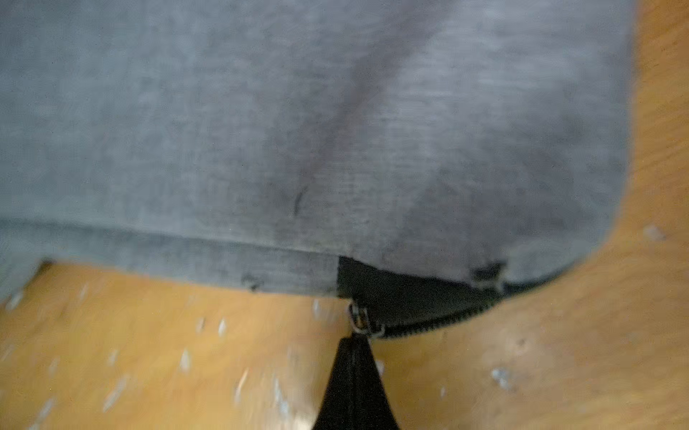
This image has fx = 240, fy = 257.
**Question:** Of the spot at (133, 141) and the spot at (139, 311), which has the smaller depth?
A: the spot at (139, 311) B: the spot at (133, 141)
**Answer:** B

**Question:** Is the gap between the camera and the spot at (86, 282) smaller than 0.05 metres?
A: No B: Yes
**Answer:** A

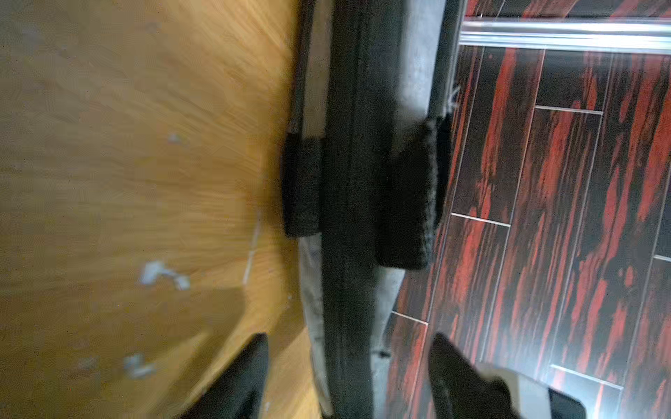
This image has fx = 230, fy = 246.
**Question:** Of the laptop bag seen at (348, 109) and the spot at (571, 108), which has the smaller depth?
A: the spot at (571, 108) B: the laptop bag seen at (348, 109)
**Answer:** B

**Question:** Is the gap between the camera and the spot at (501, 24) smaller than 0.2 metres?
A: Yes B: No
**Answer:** B

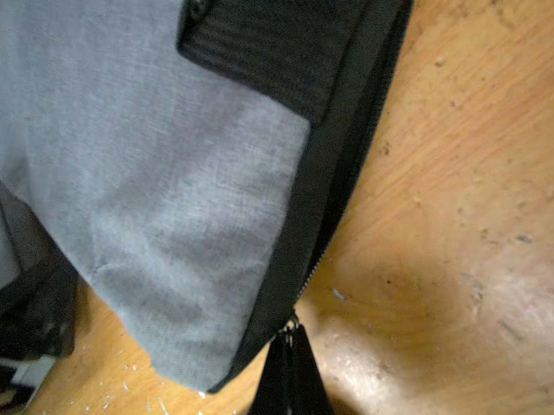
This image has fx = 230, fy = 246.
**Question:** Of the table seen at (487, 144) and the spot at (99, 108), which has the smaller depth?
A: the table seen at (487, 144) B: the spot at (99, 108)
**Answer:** A

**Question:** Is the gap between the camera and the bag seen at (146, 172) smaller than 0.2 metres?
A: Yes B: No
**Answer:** A

